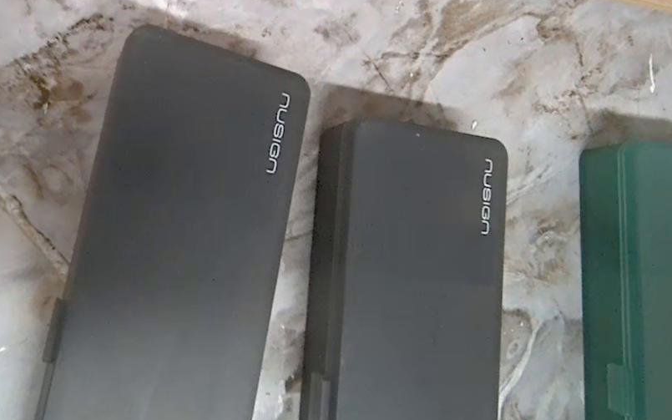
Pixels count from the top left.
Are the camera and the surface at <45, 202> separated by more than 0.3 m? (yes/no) no
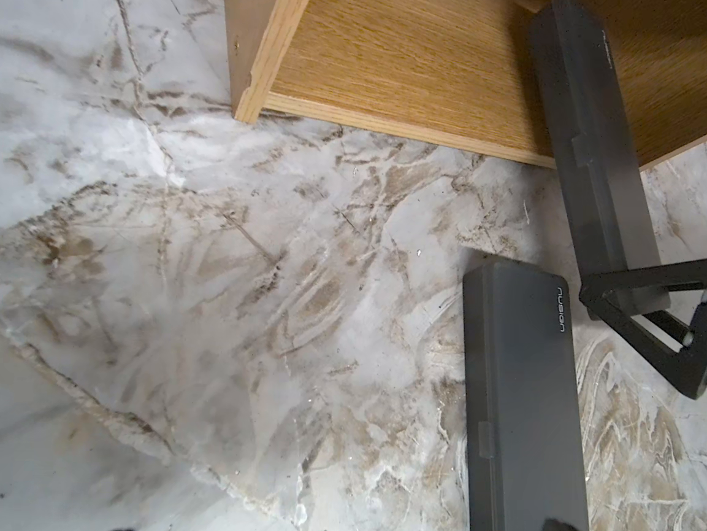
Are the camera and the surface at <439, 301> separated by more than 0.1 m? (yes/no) yes
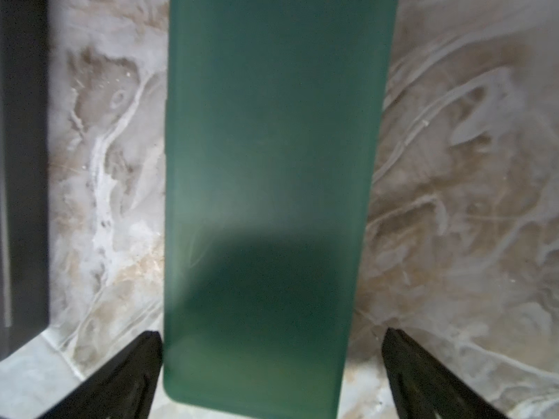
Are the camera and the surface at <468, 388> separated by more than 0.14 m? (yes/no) no
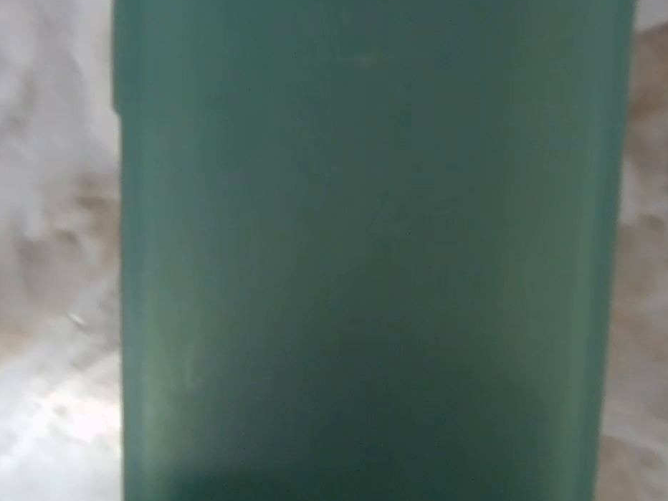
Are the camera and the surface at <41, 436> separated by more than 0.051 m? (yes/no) yes
